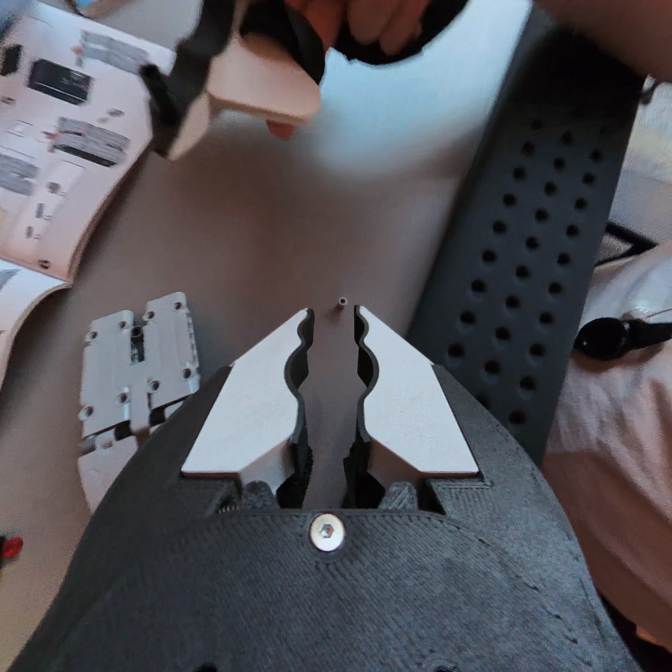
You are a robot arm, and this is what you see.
what is distance of the point at (493, 423) to the camera
I need it in centimetres.
Answer: 7.4 cm
What's the camera depth reading for the open instruction booklet at pixel (54, 127)? I need it in centimetres.
Answer: 18.9 cm
Compute the norm of the vector from the tiny grey bush at pixel (342, 301) to the black perforated panel at pixel (527, 254). I need it in centimetres.
Answer: 12.1 cm
need distance the grey brick assembly at pixel (138, 367) to the point at (222, 34)
I need it in centimetres.
Answer: 15.9 cm
Judge whether the black perforated panel at pixel (527, 254) lies more than 7 cm away from the camera.
Answer: Yes
Figure out whether the point at (222, 34) or the tiny grey bush at pixel (342, 301) is nearer the camera.
Answer: The point at (222, 34)
